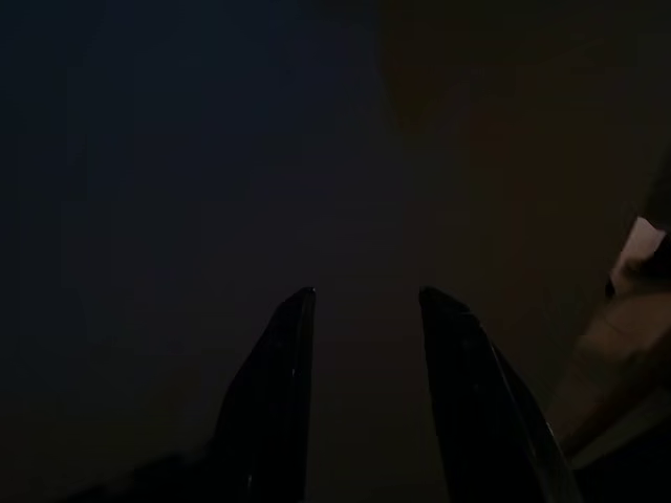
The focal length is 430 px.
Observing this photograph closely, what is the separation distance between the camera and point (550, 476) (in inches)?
2.44

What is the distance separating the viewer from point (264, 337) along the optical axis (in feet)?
0.293

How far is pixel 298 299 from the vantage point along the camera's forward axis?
10.3 centimetres

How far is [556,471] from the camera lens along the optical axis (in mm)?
62

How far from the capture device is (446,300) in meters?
0.095
